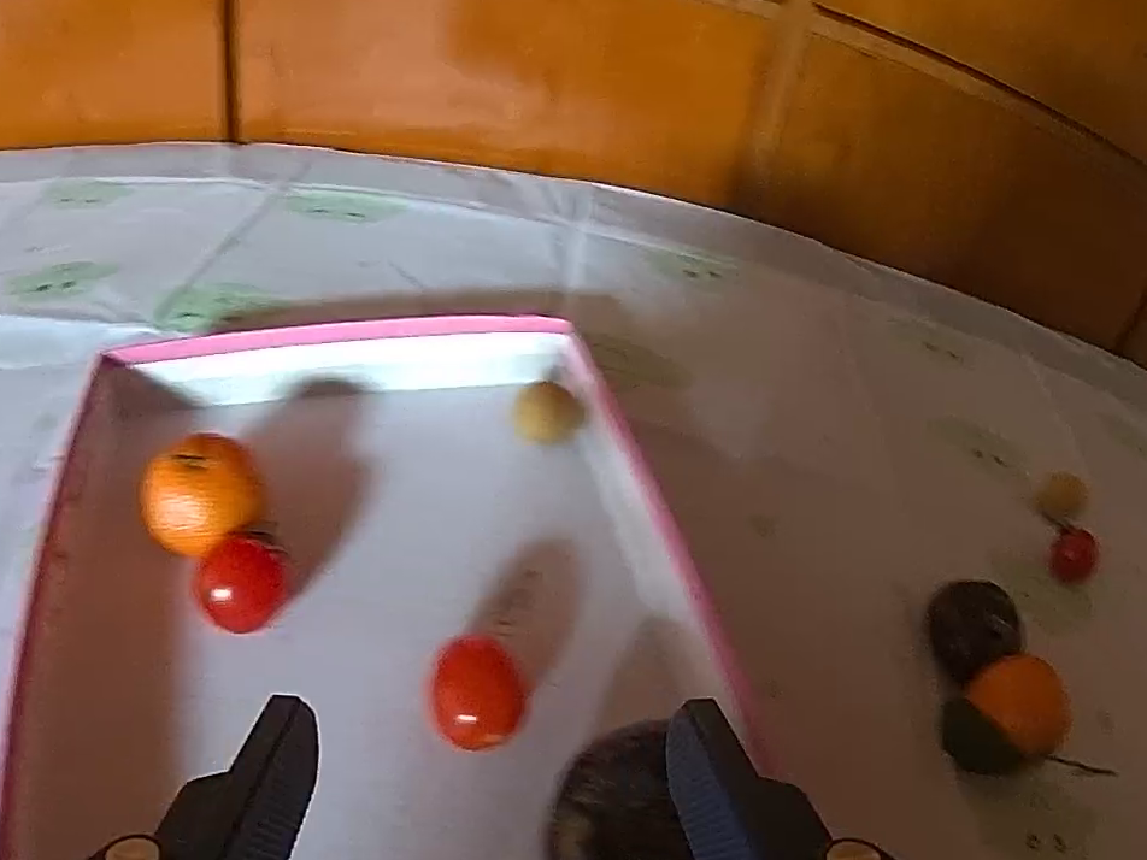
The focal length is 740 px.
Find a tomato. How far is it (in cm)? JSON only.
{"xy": [478, 699], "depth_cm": 17.9}
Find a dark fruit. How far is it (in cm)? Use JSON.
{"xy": [974, 623], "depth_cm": 21.9}
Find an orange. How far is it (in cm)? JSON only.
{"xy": [196, 487], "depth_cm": 20.2}
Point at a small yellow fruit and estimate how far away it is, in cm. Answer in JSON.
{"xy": [545, 406], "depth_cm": 26.3}
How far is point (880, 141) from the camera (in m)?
0.408
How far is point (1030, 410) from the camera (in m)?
0.365
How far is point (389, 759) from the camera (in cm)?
18.8
